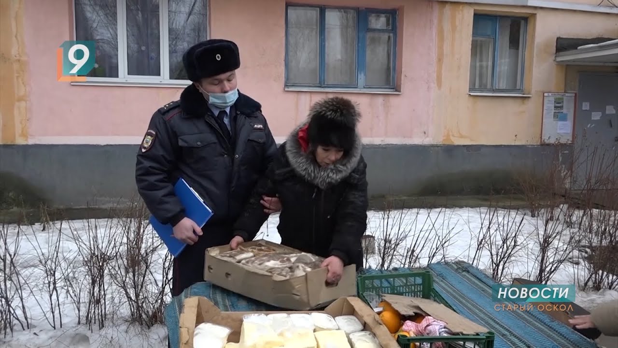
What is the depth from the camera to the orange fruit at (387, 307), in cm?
177.5
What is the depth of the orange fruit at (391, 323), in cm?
169.6
